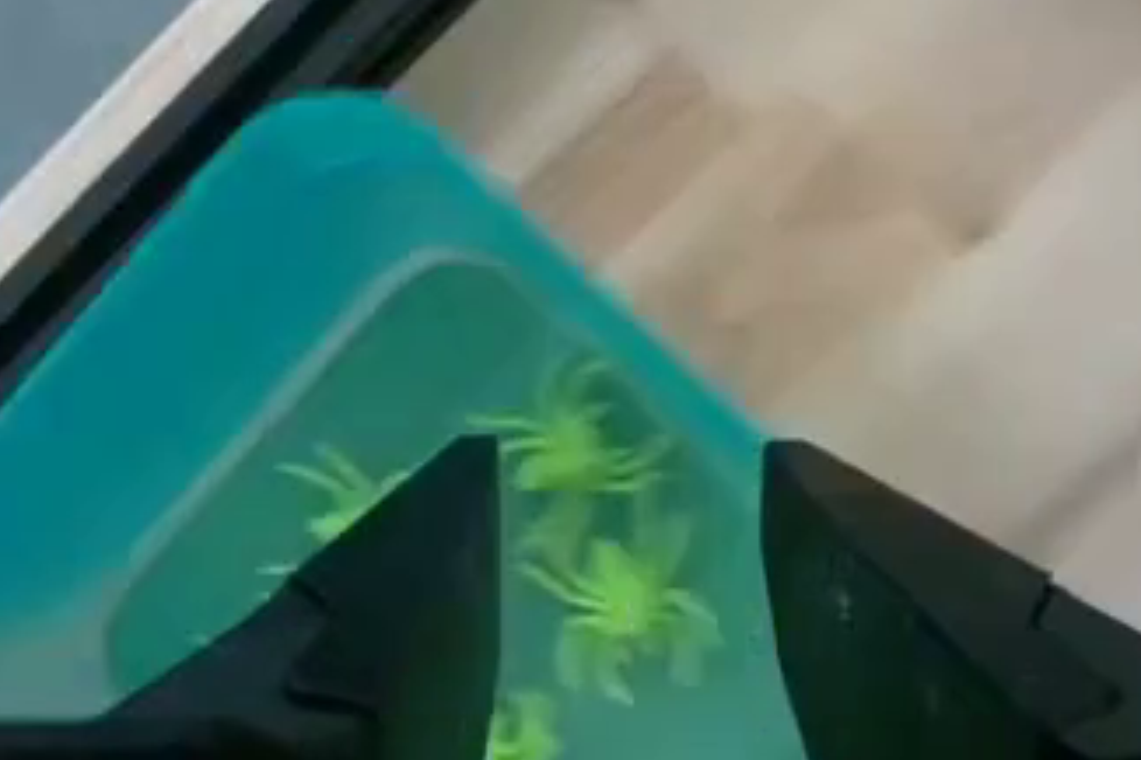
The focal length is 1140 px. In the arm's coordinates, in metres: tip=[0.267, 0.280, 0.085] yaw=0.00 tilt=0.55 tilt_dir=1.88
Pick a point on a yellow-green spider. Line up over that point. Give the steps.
Yellow-green spider: at (635, 618)
Spot straight below the gripper: (685, 488)
Offset right in the picture ≈ -0.009 m
Offset up in the picture ≈ -0.022 m
Picture right, in the arm's axes = (cos(yaw), sin(yaw)) = (cos(0.00), sin(0.00)) = (1.000, 0.000)
Picture up, in the arm's axes = (-sin(yaw), cos(yaw)) = (0.000, 1.000)
Move = offset right × picture right + offset up × picture up = -0.009 × (1.000, 0.000) + (-0.022) × (0.000, 1.000) = (-0.009, -0.022) m
New position = tip + move = (0.267, 0.280) + (-0.009, -0.022) = (0.258, 0.258) m
Distance to move = √((-0.009)² + (-0.022)²) = 0.024 m
Lined up already (within 0.02 m)? 0.024 ≥ 0.02, so no
